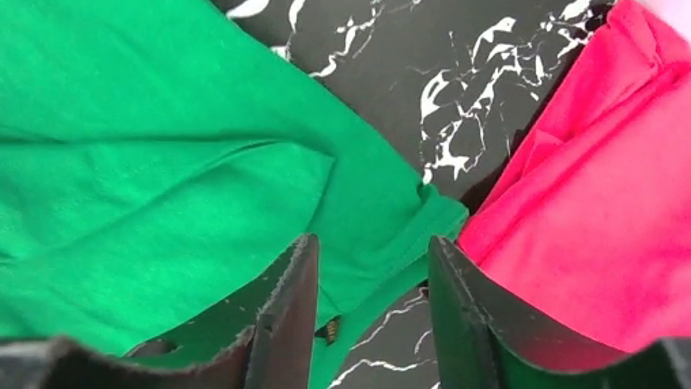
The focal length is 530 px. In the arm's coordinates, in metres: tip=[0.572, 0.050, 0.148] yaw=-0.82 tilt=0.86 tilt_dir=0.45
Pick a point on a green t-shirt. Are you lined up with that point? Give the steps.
Green t-shirt: pixel (135, 155)
Where the gripper would land, going straight down: (293, 202)
Offset right in the image ≈ -0.072 m
Offset up in the image ≈ 0.024 m
Image right, in the arm's axes = (cos(yaw), sin(yaw)) = (cos(-0.82), sin(-0.82)) = (0.682, -0.731)
Image up, in the arm's axes = (-sin(yaw), cos(yaw)) = (0.731, 0.682)
Move = offset right × image right + offset up × image up = -0.072 × (0.682, -0.731) + 0.024 × (0.731, 0.682) = (-0.032, 0.069) m
Goal = tip + move = (0.572, 0.050) + (-0.032, 0.069) = (0.540, 0.119) m
Length of the move = √((-0.032)² + 0.069²) = 0.076 m
Lined up (within 0.02 m)? 0.076 ≥ 0.02, so no
